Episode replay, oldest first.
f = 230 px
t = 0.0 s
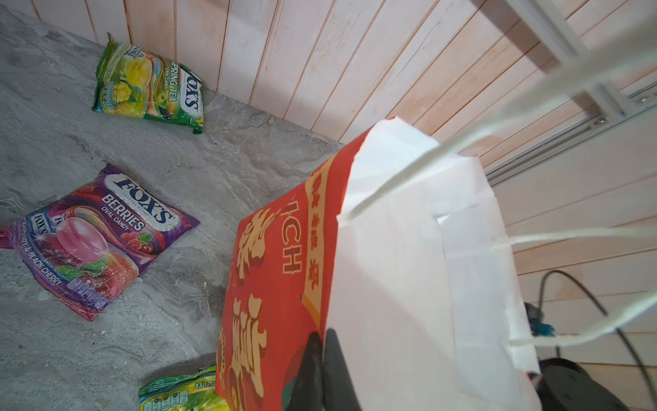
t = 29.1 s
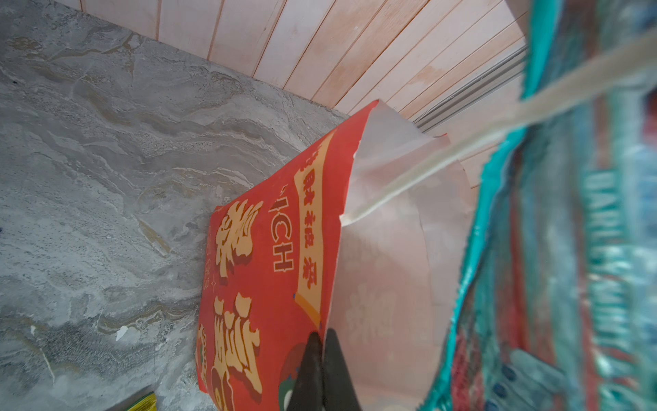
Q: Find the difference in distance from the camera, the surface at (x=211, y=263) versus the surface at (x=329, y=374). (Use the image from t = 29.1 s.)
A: Something like 6.6 inches.
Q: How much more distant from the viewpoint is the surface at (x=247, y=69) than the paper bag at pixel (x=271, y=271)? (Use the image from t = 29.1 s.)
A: Looks like 11.3 inches.
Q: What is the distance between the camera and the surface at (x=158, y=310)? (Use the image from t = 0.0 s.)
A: About 11.6 inches.
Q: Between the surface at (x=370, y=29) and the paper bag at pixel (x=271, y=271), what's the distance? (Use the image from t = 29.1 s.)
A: That's roughly 17.3 inches.
